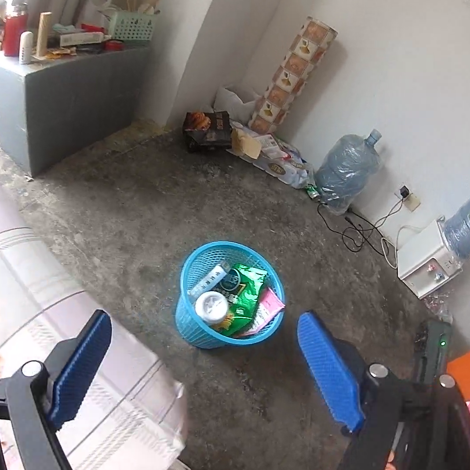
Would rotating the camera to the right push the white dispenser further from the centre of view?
No
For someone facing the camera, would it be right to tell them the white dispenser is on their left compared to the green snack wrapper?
Yes
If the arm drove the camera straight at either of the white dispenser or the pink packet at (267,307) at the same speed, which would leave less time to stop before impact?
The pink packet
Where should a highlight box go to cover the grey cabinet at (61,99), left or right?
Left
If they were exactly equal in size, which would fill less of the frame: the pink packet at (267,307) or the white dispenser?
The white dispenser
